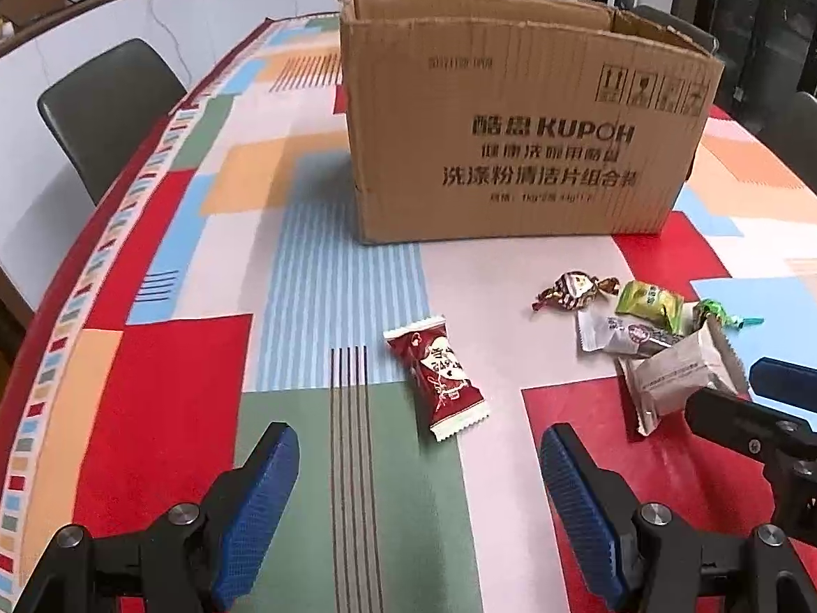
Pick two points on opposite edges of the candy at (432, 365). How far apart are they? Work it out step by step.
Real size ≈ 5.9 cm
Endpoints: (412, 323), (464, 428)
Apparent size = sqrt((464 - 412)^2 + (428 - 323)^2) = 117 px
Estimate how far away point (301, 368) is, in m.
0.22
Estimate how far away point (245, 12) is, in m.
1.44
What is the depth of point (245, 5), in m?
1.41
